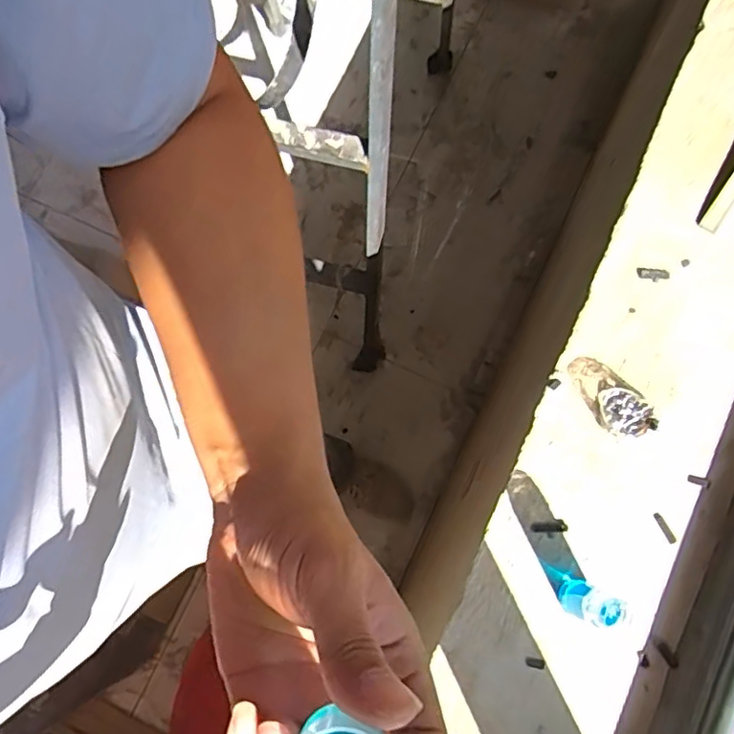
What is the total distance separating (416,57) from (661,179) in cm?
119.1

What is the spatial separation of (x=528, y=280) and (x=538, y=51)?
0.597m

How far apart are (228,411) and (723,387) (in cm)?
54.0

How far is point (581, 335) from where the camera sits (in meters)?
0.635

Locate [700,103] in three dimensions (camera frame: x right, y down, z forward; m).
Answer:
(0.378, -0.296, 0.692)

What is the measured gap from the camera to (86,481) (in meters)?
0.300

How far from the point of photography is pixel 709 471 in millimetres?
594

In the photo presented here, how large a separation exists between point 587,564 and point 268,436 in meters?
0.424

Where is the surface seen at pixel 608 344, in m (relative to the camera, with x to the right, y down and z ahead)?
(0.254, -0.024, 0.632)

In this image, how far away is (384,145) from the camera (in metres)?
0.835

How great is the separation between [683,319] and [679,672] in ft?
1.148

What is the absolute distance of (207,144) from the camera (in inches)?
12.14

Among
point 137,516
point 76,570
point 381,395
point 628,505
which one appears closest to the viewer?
point 76,570

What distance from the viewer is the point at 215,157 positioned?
30.8 centimetres

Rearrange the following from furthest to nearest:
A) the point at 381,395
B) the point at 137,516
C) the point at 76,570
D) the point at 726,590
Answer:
the point at 381,395, the point at 726,590, the point at 137,516, the point at 76,570

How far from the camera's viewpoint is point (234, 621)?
25.9cm

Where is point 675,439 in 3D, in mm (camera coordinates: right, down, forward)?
(312, 74, 600)

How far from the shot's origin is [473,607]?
0.572 m

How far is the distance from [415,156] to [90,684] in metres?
1.445

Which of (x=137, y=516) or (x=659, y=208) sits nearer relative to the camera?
(x=137, y=516)

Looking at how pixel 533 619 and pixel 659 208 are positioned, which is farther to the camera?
pixel 659 208

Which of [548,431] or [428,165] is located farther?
[428,165]

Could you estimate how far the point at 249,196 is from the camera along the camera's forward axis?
31.2cm
